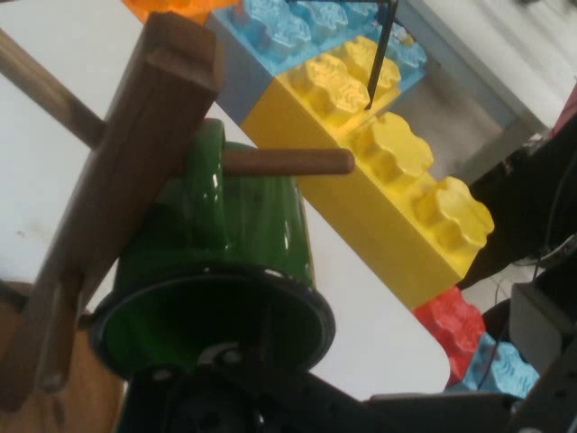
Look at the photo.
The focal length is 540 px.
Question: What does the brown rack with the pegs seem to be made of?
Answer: Wood.

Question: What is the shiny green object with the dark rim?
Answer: It is a mug hanging by its handle from a peg.

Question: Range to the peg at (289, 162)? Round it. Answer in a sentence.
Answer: It's roughly 0.18 m from the lens.

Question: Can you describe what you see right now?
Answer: A green mug with a dark rim hangs from a brown wooden peg rack over a white table, with large blue, yellow and red toy-style bricks behind it and part of a black gripper at the bottom.

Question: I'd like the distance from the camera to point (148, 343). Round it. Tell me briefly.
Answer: Estimated at 0.21 m.

